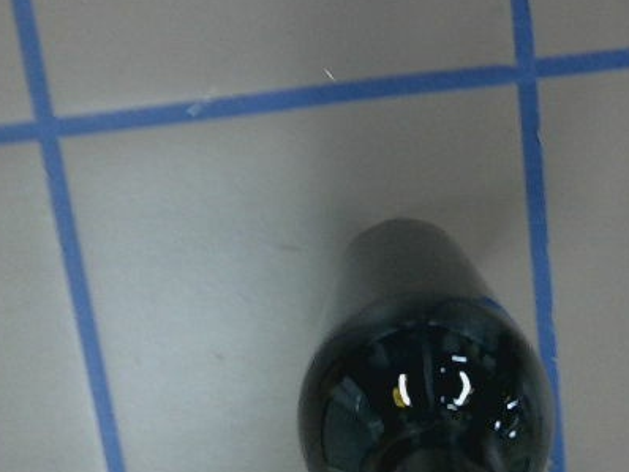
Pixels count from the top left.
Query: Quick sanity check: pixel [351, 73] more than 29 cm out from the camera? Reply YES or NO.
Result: YES
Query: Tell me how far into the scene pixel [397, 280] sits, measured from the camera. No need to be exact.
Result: I'd say 24 cm.
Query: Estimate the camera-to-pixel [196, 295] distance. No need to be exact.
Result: Close to 39 cm.
